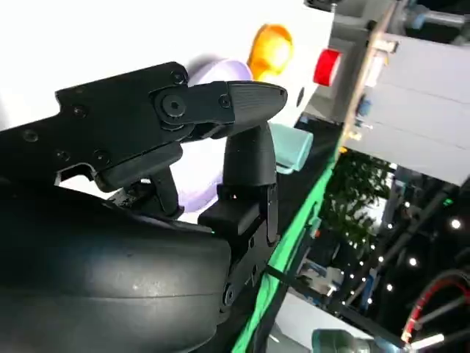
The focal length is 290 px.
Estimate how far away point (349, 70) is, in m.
2.215
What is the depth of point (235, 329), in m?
0.799
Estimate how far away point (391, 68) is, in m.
2.149
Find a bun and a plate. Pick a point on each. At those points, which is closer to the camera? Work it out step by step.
Bun: at (269, 45), depth ~ 39.4 cm
Plate: at (206, 73), depth ~ 27.9 cm
Depths: 27.9 < 39.4
Closer to the camera: plate
